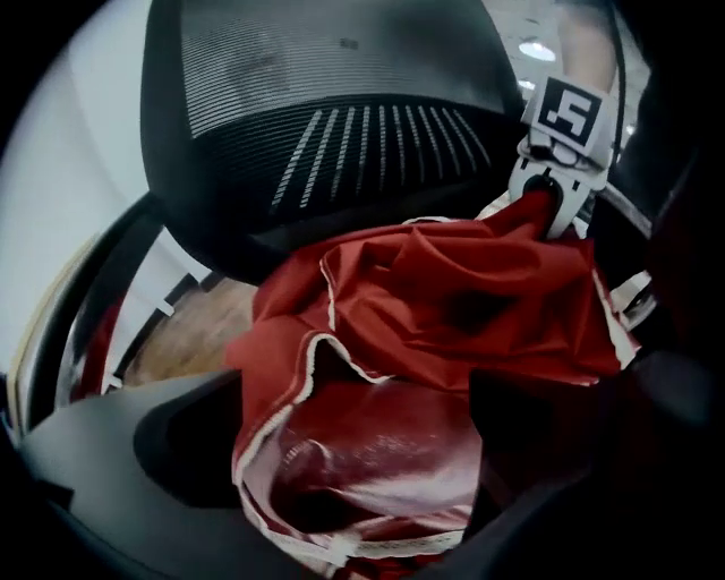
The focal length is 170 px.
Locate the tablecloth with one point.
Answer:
(373,339)

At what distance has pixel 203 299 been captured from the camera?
0.960m
